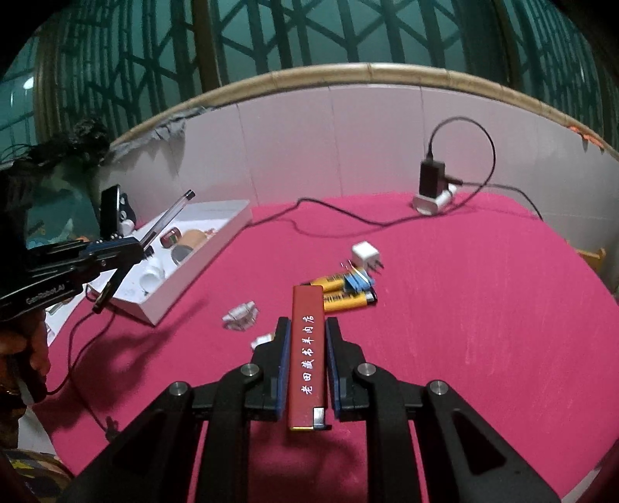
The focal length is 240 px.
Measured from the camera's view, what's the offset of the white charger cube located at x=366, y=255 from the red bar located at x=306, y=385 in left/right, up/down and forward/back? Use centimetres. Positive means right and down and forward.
(+7.2, -5.8, +19.3)
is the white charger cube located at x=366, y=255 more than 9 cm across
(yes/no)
No.
